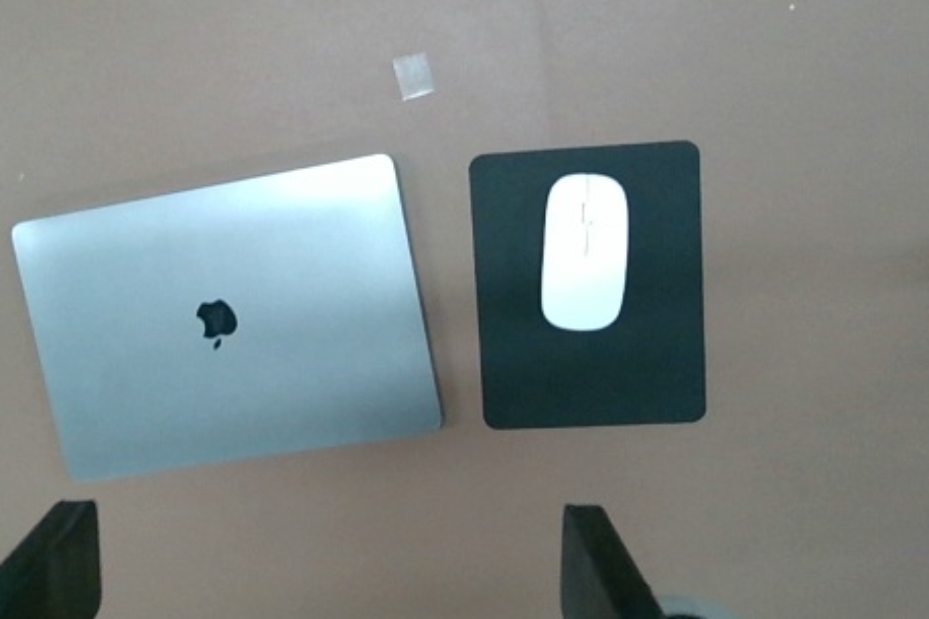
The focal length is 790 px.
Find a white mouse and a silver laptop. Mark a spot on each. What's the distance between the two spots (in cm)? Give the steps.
White mouse: pixel (585, 236), depth ~ 56.8 cm
Silver laptop: pixel (234, 319), depth ~ 59.1 cm
Difference in the image plane ~ 26.5 cm
Depth difference = 59.1 - 56.8 = 2.3 cm
Total distance = sqrt(difference in the image plane**2 + depth difference**2) = sqrt(26.5**2 + 2.3**2) = 26.6 cm
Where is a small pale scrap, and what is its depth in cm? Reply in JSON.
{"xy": [412, 74], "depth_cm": 57.0}
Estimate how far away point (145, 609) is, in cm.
64.1
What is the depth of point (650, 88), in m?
0.555
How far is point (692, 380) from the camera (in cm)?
57.5
